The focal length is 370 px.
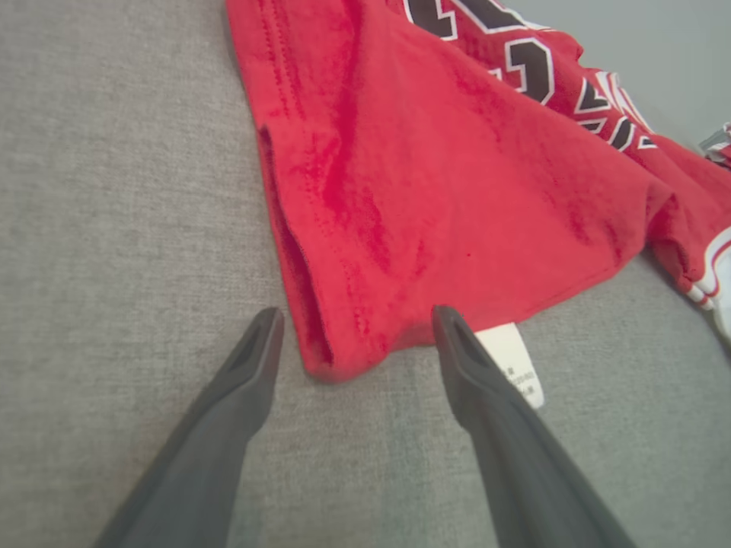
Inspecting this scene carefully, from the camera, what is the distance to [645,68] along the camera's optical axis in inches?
31.80

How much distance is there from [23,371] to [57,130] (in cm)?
6.9

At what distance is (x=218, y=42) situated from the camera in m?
0.151

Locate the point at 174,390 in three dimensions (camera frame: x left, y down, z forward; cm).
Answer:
(4.8, 3.0, 9.3)

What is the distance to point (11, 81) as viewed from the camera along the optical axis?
0.352 ft

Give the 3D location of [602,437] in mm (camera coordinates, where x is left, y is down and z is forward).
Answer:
(-99, 68, 151)

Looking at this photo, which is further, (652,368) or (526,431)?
(652,368)

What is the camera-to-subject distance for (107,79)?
0.397ft

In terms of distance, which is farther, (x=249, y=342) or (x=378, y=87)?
(x=378, y=87)

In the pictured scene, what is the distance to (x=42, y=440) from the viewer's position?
78mm

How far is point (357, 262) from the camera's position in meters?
0.118

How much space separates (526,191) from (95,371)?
0.183m

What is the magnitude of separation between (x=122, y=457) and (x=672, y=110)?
1.259 m

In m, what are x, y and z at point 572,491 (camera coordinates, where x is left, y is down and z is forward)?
(-0.033, 0.034, 0.056)

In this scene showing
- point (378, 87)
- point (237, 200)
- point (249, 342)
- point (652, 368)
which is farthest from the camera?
point (652, 368)

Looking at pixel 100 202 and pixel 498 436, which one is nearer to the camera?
pixel 498 436

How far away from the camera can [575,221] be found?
18.3 centimetres

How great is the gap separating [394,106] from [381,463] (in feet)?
0.405

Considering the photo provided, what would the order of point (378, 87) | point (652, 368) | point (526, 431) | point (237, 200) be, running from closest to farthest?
1. point (526, 431)
2. point (237, 200)
3. point (378, 87)
4. point (652, 368)

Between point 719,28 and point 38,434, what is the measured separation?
1.167 meters

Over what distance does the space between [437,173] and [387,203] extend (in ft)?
0.100

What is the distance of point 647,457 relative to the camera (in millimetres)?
159

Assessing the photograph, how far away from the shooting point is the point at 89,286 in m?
0.094
